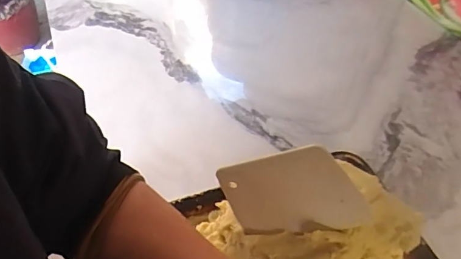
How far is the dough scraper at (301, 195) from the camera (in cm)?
39.7
